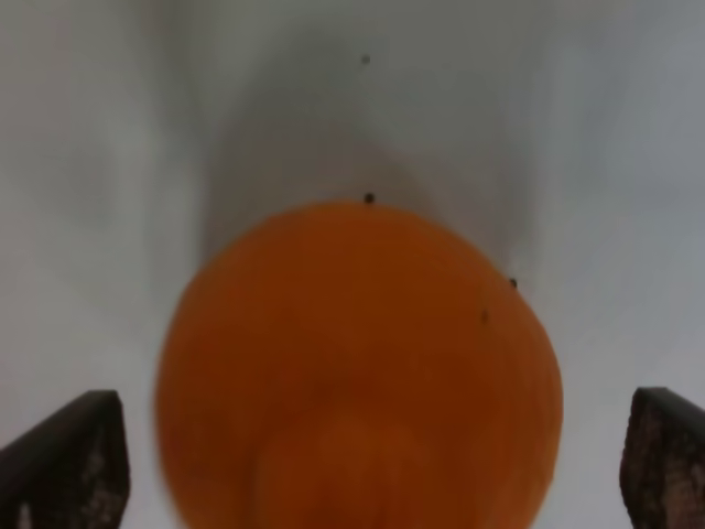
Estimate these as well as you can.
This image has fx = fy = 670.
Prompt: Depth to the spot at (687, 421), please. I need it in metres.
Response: about 0.096 metres

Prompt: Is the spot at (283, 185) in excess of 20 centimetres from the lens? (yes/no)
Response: no

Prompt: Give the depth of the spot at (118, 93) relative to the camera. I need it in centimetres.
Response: about 15.8 centimetres

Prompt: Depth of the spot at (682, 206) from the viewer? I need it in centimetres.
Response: about 16.1 centimetres

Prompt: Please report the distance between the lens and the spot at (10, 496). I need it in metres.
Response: about 0.080 metres

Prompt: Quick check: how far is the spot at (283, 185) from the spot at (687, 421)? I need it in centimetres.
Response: about 10.1 centimetres

